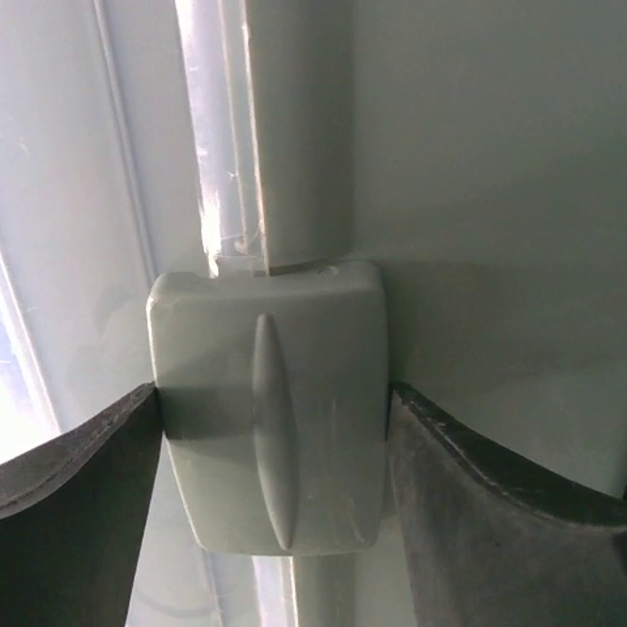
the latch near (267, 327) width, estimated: 5 centimeters
